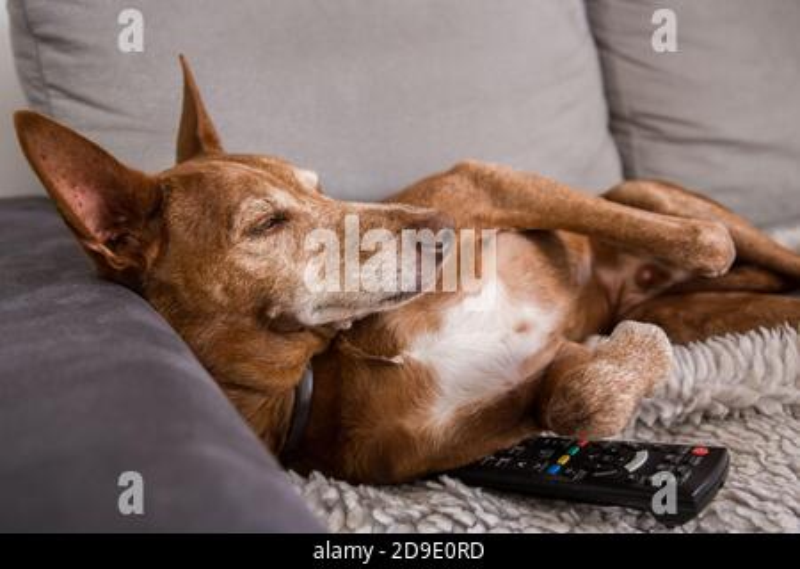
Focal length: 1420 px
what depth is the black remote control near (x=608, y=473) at 84.5 cm
